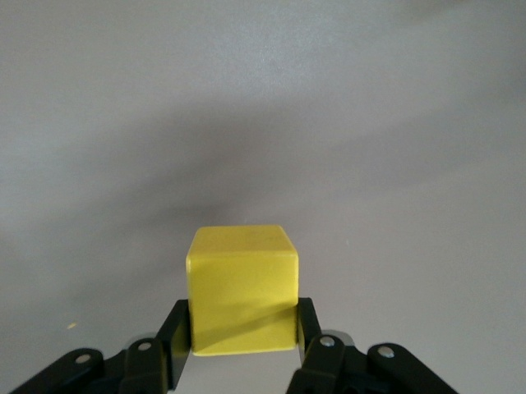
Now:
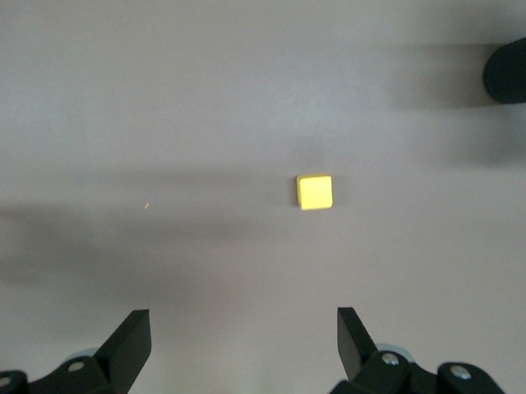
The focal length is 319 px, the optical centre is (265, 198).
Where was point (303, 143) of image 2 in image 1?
[268, 143]
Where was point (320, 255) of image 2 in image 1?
[356, 297]
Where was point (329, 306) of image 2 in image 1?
hidden
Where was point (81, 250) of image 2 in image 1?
out of view
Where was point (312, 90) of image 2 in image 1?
[248, 47]
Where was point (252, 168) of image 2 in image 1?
[202, 214]
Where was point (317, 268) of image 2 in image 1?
[359, 315]
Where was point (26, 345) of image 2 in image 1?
out of view
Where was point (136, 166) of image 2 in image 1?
[25, 276]
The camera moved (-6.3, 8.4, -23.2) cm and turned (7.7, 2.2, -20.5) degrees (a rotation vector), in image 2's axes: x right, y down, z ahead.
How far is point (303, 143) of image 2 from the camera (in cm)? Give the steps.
Match in image 1: (268, 143)
Lens distortion: small
Without the rotation = (268, 143) rotated by (-7.7, -2.2, 20.5) degrees = (267, 188)
Parallax in y = 188 - 143 = 45 px
Pixels from centre = 188 - 198 = -10 px
Depth = (focal length * move down - pixels from centre * move ahead) / parallax = (319 * 8.4 - (-10) * (-23.2)) / 45 = (2679.6 - 232) / 45 = 2447.6 / 45 = 54.4 cm
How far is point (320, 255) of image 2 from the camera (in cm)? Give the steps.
Match in image 1: (356, 297)
Lens distortion: small
Without the rotation = (356, 297) rotated by (-7.7, -2.2, 20.5) degrees = (298, 370)
Parallax in y = 370 - 255 = 115 px
Pixels from centre = 370 - 198 = 172 px
Depth = (focal length * move down - pixels from centre * move ahead) / parallax = (319 * 8.4 - 172 * (-23.2)) / 115 = (2679.6 - (-3990.4)) / 115 = 6670 / 115 = 58.0 cm
